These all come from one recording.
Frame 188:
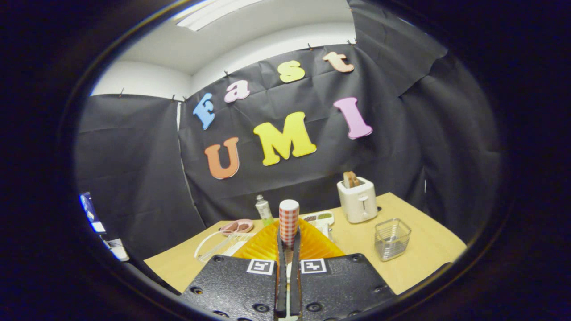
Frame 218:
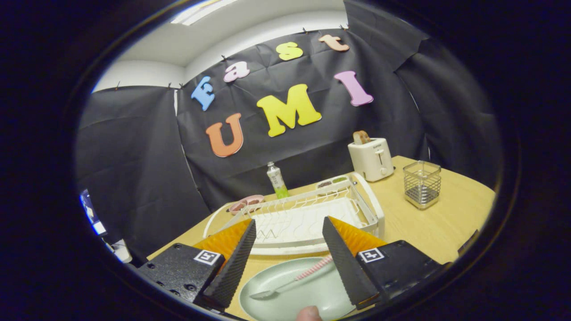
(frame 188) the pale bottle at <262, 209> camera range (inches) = 24.3
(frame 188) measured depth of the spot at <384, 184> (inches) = 30.1
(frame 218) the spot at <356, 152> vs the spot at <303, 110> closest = spot at <356, 152>
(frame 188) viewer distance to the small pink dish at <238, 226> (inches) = 28.3
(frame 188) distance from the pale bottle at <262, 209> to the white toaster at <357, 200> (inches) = 16.1
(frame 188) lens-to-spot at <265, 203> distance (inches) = 24.7
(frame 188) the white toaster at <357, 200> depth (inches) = 18.4
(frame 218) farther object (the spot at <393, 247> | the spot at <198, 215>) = spot at <198, 215>
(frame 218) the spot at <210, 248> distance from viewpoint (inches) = 3.0
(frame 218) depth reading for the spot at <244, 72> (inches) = 31.7
